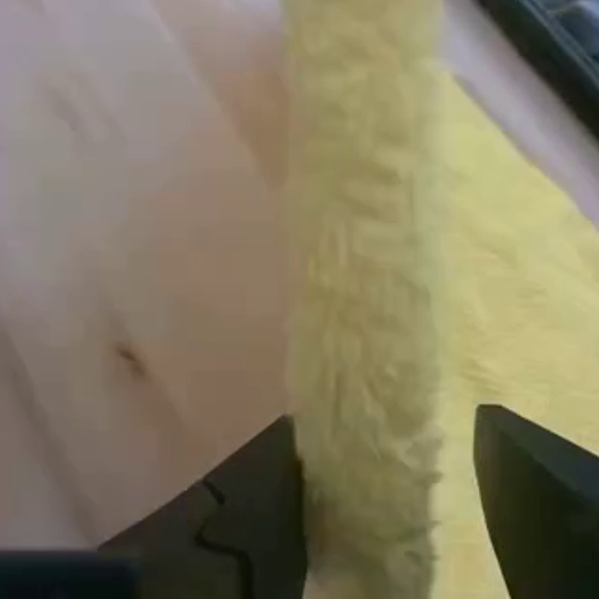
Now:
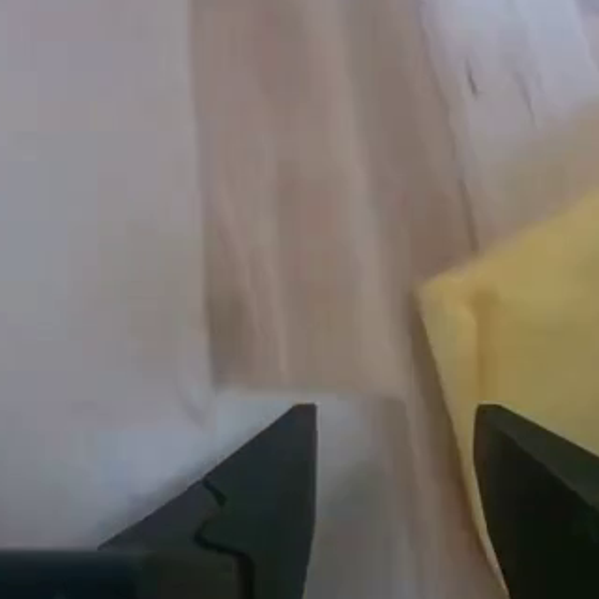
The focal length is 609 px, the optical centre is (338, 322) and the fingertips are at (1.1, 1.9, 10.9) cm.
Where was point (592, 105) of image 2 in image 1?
[177, 88]
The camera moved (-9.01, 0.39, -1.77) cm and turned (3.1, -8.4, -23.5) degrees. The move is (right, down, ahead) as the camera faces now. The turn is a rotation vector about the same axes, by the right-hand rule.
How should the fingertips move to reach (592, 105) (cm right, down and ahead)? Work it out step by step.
Match in image 1: (177, 88)
Lens distortion: small
Without the rotation = (177, 88) rotated by (-3.1, 8.4, 23.5) degrees = (365, 102)
Disparity in x = 365 − 592 = -227 px
Pixels from centre = 365 − 338 = 27 px
Depth = (focal length × move right − pixels from centre × move ahead) ÷ disparity = (609 × (-9.01) − 27 × (-1.77)) ÷ (-227) = (-5487.09 − (-47.79)) ÷ (-227) = -5439.3 ÷ (-227) = 24.0 cm
Right of the camera = (x − centre x) × depth ÷ focal length = (592 − 338) × 24.0 ÷ 609 = 10.0 cm
Down from the camera = (y − centre y) × depth ÷ focal length = (105 − 322) × 24.0 ÷ 609 = -8.6 cm
From the fingertips = (right, down, depth) − fingertips = (10.0, -8.6, 24.0) − (1.1, 1.9, 10.9) = (8.9, -10.5, 13.1) cm
Would the fingertips close on that exact spot? no
